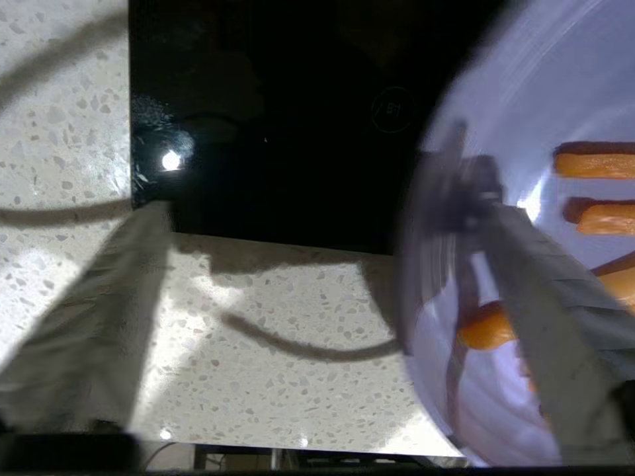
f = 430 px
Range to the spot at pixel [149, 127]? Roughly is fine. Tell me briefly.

11 centimetres.

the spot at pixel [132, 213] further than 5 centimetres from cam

Yes

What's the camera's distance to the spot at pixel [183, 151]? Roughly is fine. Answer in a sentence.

It's roughly 12 centimetres from the lens.

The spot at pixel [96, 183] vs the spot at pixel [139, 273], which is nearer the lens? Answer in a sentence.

The nearer one is the spot at pixel [139, 273].

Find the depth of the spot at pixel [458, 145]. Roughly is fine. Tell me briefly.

11 centimetres, roughly.

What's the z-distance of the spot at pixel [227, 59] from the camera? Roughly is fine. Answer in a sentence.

The spot at pixel [227, 59] sits about 11 centimetres away.

